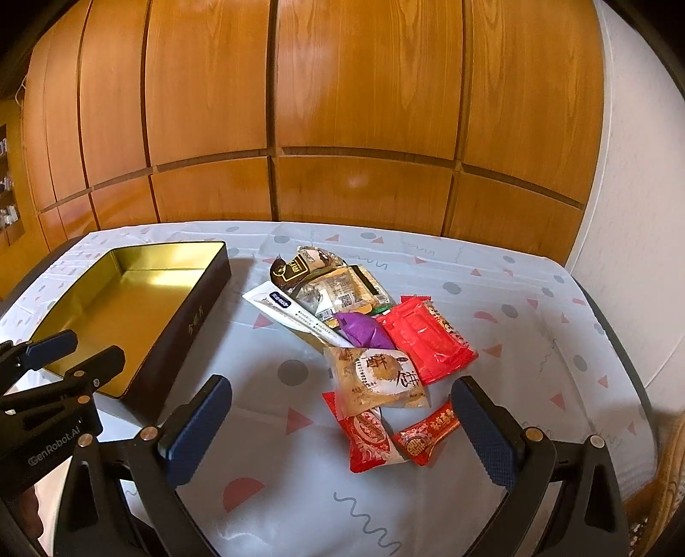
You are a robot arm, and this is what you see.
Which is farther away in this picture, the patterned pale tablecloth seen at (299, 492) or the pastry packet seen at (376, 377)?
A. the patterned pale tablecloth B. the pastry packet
B. the pastry packet

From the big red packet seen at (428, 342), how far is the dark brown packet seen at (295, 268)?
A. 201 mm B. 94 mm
A. 201 mm

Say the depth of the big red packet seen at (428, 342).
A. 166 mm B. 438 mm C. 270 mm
C. 270 mm

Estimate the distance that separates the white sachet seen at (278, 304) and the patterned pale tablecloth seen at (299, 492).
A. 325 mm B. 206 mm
B. 206 mm

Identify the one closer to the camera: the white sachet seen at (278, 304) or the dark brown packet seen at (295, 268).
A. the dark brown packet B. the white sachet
B. the white sachet

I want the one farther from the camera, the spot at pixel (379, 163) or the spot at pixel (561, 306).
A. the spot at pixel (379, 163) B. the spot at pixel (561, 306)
A. the spot at pixel (379, 163)

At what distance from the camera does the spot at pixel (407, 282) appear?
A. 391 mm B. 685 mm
A. 391 mm

